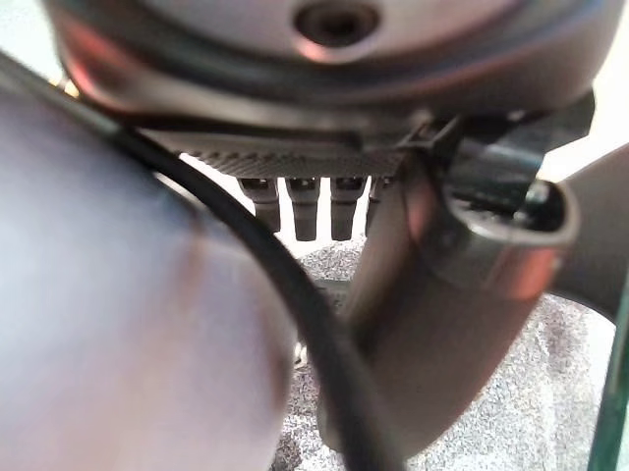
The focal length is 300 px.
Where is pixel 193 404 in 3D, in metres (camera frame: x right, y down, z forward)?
(-0.031, 0.035, 0.068)

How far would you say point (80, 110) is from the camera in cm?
6.0

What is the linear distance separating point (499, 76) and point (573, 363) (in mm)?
665

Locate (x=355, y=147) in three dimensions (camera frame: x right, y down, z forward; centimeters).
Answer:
(0.6, -2.4, 6.9)

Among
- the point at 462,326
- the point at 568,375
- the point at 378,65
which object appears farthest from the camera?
the point at 568,375

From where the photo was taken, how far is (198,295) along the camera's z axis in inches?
2.76

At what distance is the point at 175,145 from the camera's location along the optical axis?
0.236 feet

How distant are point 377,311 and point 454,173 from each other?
0.04 metres

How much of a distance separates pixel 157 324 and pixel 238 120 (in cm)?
4.5

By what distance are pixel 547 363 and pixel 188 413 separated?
0.63 metres

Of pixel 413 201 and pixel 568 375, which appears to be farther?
pixel 568 375

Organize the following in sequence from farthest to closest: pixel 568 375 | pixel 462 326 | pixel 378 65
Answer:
1. pixel 568 375
2. pixel 462 326
3. pixel 378 65

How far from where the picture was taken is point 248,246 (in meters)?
0.07

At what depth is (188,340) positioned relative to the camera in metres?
0.07

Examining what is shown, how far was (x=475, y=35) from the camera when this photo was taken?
0.04 metres

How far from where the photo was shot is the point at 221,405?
0.237ft

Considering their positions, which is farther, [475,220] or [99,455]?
[99,455]

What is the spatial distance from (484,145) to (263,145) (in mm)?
48

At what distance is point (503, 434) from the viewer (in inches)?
19.32

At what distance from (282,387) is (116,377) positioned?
0.158 ft

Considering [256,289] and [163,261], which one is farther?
[256,289]

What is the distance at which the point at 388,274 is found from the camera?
0.08 metres

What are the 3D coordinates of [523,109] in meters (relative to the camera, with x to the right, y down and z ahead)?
(0.036, -0.026, 0.056)
